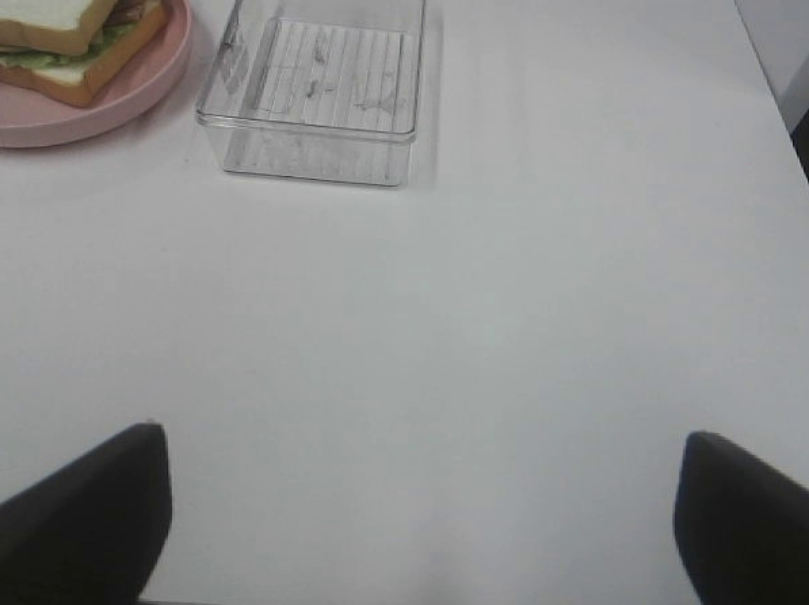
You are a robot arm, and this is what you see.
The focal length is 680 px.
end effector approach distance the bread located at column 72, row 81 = 36.5 cm.
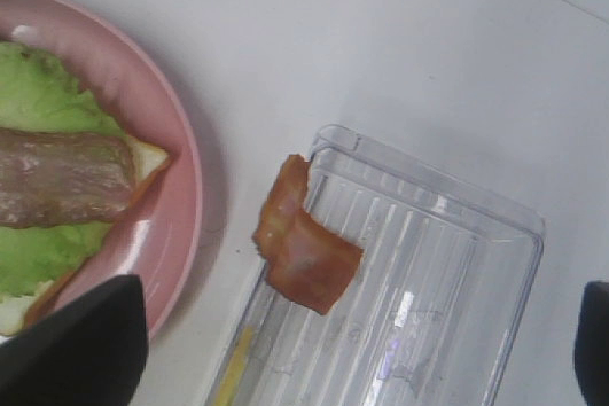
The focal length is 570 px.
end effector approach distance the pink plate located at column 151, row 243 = 16.4 cm.
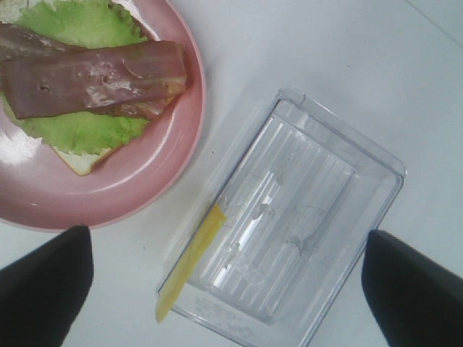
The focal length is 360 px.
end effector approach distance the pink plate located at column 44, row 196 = 16.1 cm.
